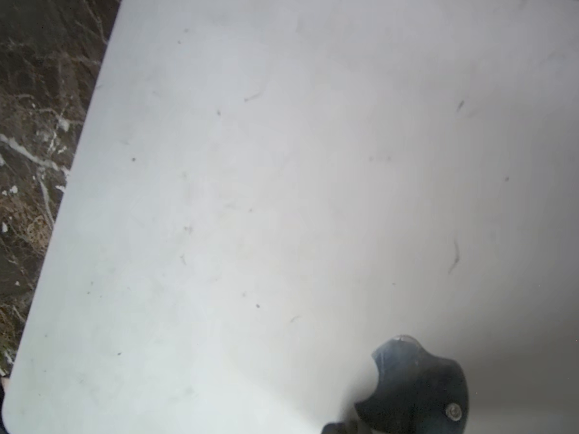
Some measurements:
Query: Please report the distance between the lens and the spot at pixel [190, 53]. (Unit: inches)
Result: 5.1 inches
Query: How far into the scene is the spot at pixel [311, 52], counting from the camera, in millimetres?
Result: 106 millimetres
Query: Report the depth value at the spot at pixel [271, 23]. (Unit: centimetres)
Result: 11.3 centimetres
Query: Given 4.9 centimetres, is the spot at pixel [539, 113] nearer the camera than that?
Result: no
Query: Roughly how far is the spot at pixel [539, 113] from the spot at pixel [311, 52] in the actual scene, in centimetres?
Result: 6.8 centimetres
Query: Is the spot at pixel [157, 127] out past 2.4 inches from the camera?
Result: yes
